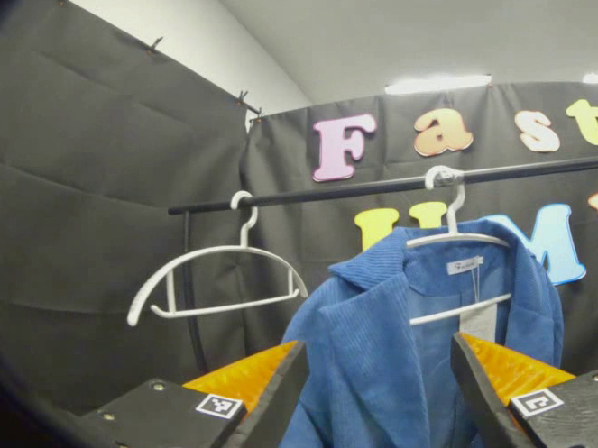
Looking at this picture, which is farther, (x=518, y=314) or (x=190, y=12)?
(x=190, y=12)

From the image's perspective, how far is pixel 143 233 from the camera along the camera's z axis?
34.28 inches

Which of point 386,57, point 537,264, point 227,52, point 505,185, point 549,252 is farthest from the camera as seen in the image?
point 386,57

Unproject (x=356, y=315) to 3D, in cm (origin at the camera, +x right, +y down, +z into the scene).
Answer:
(4.3, 8.6, 22.3)

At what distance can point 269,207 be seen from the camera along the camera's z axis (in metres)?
1.150

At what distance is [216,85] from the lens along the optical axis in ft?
4.062

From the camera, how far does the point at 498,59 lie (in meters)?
1.706

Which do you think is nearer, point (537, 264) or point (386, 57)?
point (537, 264)

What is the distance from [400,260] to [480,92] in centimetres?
112.2

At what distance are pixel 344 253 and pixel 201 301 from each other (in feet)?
1.825

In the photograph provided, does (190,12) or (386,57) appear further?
(386,57)

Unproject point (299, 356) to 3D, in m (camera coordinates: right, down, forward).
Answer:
(-0.004, 0.081, 0.142)

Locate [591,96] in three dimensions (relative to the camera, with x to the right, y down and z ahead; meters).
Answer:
(1.093, -0.539, 0.561)

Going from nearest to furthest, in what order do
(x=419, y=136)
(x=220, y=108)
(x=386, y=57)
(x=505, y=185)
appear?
(x=505, y=185) → (x=419, y=136) → (x=220, y=108) → (x=386, y=57)

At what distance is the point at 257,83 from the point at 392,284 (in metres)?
2.193

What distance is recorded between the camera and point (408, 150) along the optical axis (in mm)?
1007

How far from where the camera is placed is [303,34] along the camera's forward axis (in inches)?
75.99

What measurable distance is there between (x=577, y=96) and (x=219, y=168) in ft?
5.064

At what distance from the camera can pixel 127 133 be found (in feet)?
2.769

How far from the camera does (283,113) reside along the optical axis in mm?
1334

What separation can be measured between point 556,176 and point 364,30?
2034 millimetres

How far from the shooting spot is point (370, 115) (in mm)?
1108

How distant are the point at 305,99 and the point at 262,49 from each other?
31.44 inches
